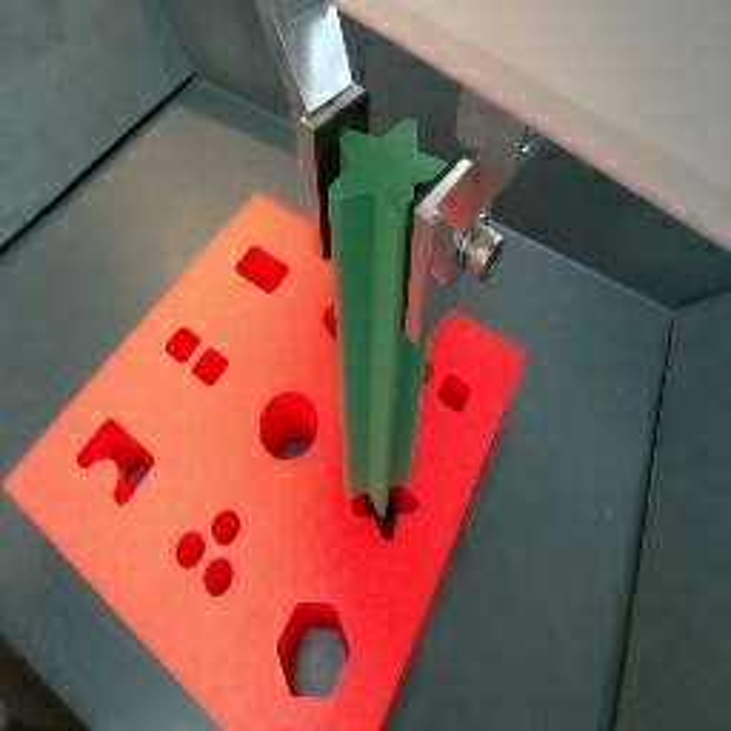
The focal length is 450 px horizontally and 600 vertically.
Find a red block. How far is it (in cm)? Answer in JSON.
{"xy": [195, 481], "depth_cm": 25.0}
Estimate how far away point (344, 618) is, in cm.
22.1
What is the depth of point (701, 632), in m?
0.23
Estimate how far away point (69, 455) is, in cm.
25.5
